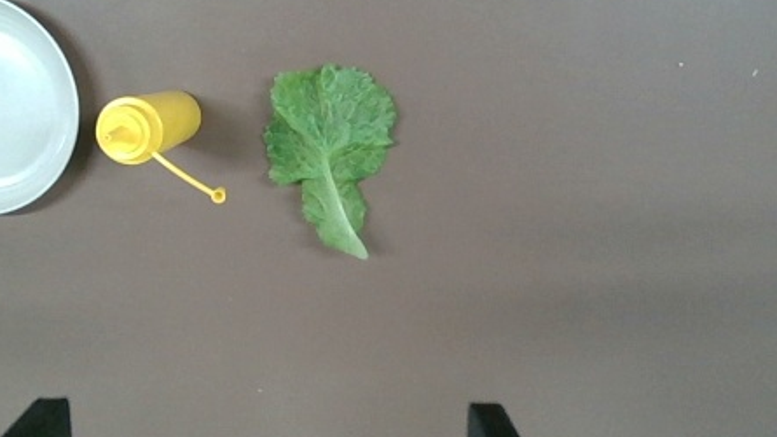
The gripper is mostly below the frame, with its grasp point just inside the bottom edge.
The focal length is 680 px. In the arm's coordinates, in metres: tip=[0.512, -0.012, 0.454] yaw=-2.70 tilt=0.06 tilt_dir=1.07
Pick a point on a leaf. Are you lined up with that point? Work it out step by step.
Leaf: pixel (329, 142)
Spot straight below the gripper: (325, 167)
Gap right in the image ≈ 0.004 m
Gap up in the image ≈ 0.022 m
Image right, in the arm's axes = (cos(yaw), sin(yaw)) = (cos(-2.70), sin(-2.70)) = (-0.904, -0.427)
Image up, in the arm's axes = (-sin(yaw), cos(yaw)) = (0.427, -0.904)
Move = gap right × image right + gap up × image up = 0.004 × (-0.904, -0.427) + 0.022 × (0.427, -0.904) = (0.006, -0.022) m
Target = tip + move = (0.512, -0.012) + (0.006, -0.022) = (0.518, -0.034) m
Length of the move = √(0.006² + (-0.022)²) = 0.023 m
Lined up (within 0.02 m)? 0.023 ≥ 0.02, so no
